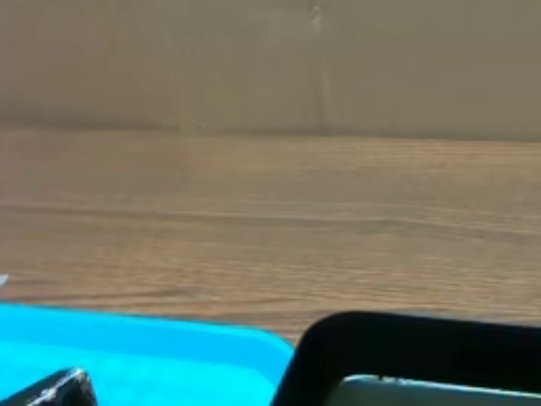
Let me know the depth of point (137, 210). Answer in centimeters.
Somewhere near 56.8 centimeters.
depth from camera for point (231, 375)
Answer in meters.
Estimated at 0.373 meters.
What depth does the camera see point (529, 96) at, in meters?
Roughly 0.579 meters.
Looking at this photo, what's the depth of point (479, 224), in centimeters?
48.0 centimeters or so.
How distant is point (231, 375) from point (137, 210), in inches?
I'd say 9.0 inches.
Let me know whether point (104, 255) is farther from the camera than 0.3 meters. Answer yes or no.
Yes.
